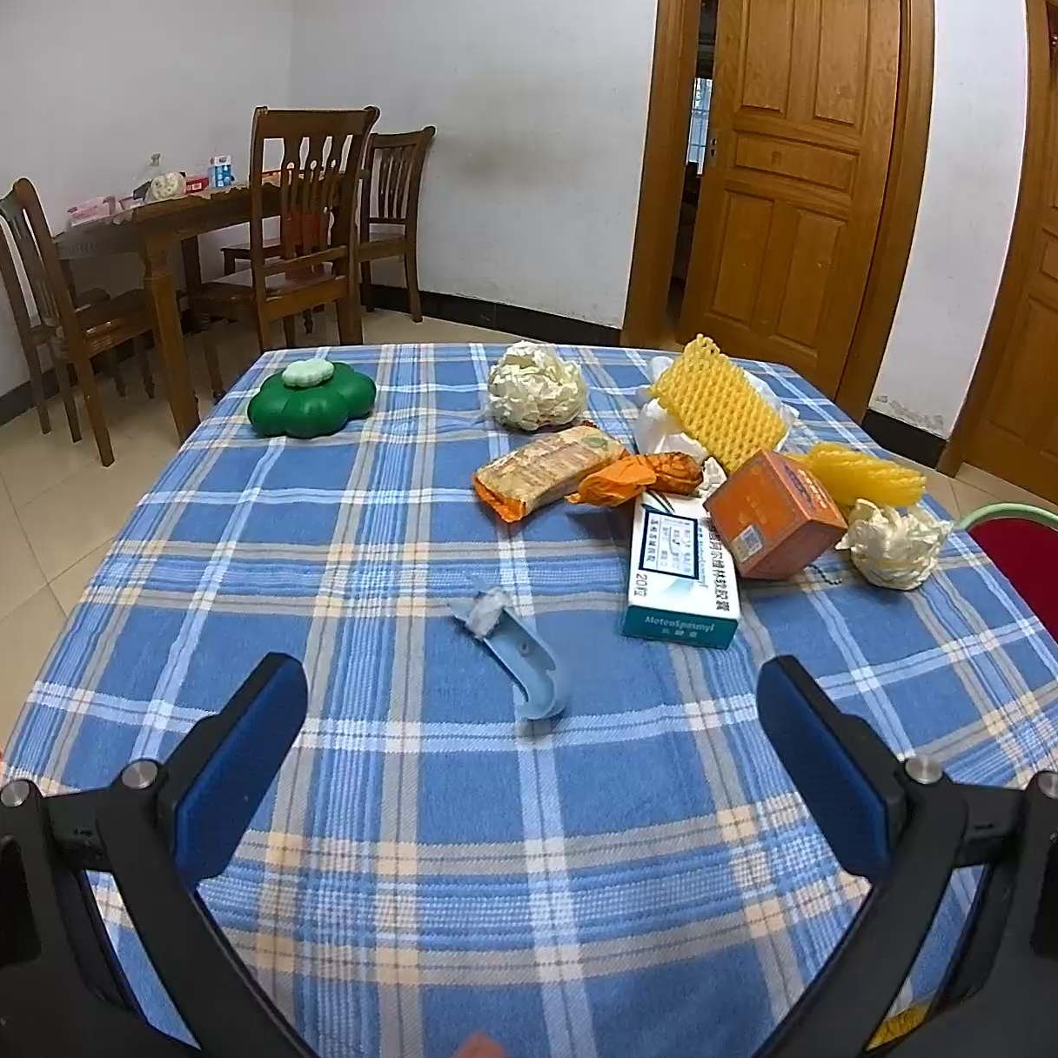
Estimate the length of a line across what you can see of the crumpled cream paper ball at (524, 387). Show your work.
Actual size ~ 6.8 cm
Edges: (487, 387), (586, 387)
Size in pixels = 586 - 487 = 99 px
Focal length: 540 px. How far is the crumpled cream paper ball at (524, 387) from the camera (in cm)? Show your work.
Depth = focal length * actual size / size in pixels = 540 * 6.8 / 99 = 37.1 cm
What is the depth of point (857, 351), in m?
1.64
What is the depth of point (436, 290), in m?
2.35
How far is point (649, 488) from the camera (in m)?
0.28
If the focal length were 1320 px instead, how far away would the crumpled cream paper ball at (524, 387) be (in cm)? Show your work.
Depth = focal length * actual size / size in pixels = 1320 * 6.8 / 99 = 90.7 cm
